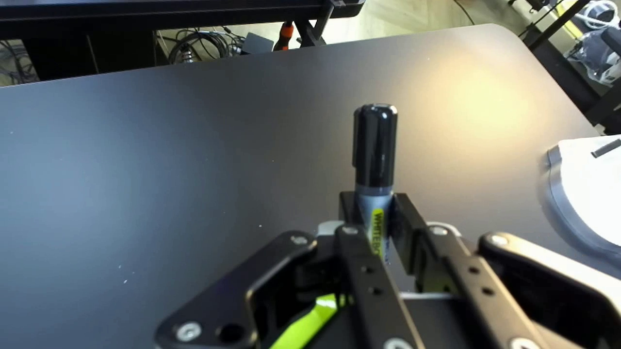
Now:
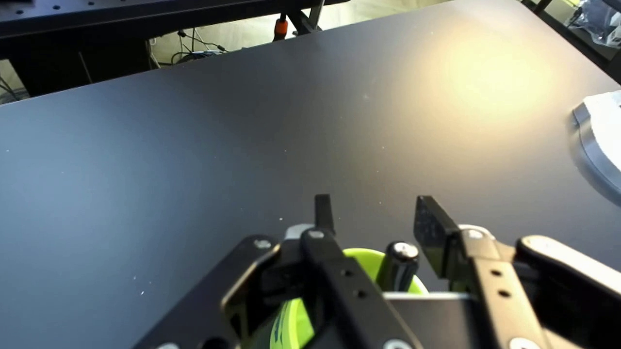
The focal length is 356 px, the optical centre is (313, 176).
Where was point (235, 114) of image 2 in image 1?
[230, 119]
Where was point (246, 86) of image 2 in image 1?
[244, 92]
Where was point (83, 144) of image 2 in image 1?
[82, 133]
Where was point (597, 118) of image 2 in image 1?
[568, 162]
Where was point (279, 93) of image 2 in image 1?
[274, 103]
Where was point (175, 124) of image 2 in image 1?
[172, 123]
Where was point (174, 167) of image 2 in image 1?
[166, 165]
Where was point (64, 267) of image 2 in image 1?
[54, 249]
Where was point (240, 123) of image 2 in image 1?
[233, 129]
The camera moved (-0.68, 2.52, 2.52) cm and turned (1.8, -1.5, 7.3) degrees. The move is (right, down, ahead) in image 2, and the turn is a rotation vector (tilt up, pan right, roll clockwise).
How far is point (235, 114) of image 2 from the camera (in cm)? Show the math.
Match in image 1: (230, 119)
Lens distortion: small
With the camera's turn undone = (230, 119) rotated by (-1.8, 1.5, -7.3) degrees = (234, 141)
Disparity in y = 141 - 114 = 27 px
Pixels from centre = 141 - 176 = -35 px
Depth = (focal length * move down - pixels from centre * move ahead) / disparity = (356 * 2.52 - (-35) * 2.52) / 27 = (897.12 - (-88.2)) / 27 = 985.32 / 27 = 36.5 cm
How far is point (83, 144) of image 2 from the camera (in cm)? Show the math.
Match in image 1: (82, 133)
Lens distortion: small
With the camera's turn undone = (82, 133) rotated by (-1.8, 1.5, -7.3) degrees = (93, 173)
Disparity in y = 173 - 144 = 29 px
Pixels from centre = 173 - 176 = -3 px
Depth = (focal length * move down - pixels from centre * move ahead) / disparity = (356 * 2.52 - (-3) * 2.52) / 29 = (897.12 - (-7.56)) / 29 = 904.68 / 29 = 31.2 cm
